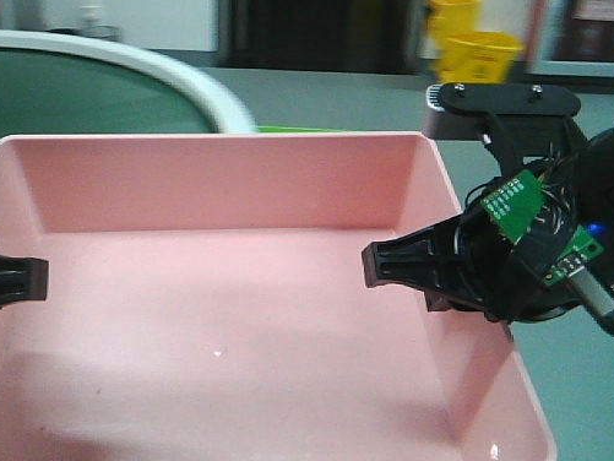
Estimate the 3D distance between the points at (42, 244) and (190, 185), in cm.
13.3
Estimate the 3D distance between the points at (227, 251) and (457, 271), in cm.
21.7
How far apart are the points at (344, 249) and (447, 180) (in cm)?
11.3
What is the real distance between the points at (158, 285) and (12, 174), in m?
0.137
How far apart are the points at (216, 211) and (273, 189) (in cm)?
5.2
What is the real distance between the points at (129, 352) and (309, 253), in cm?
16.0
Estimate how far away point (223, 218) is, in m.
0.498
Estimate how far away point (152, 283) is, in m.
0.463
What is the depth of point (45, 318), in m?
0.442
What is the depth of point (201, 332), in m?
0.435
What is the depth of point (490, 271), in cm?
30.6
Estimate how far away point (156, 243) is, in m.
0.495
